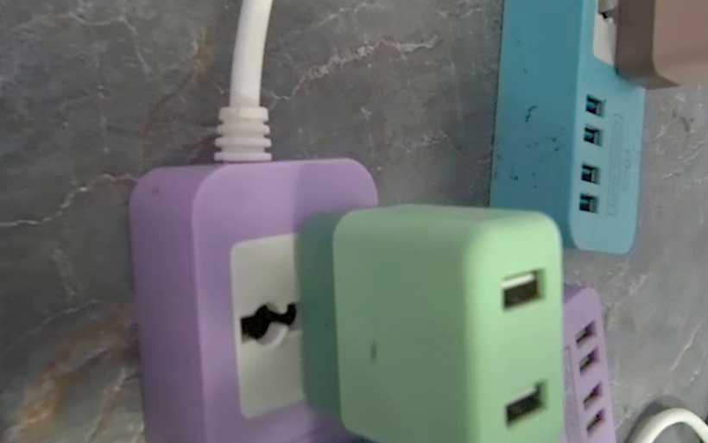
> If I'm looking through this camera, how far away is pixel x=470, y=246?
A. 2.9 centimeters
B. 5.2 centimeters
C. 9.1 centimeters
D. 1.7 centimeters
C.
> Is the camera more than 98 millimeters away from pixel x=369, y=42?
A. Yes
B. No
A.
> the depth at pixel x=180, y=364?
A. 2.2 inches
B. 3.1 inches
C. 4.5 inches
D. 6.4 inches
C.
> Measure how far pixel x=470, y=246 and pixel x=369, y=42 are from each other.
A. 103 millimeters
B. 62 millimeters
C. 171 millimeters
A.
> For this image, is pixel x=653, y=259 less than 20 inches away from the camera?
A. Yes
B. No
A.
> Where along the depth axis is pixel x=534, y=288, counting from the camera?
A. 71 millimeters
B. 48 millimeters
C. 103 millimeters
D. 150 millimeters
C.
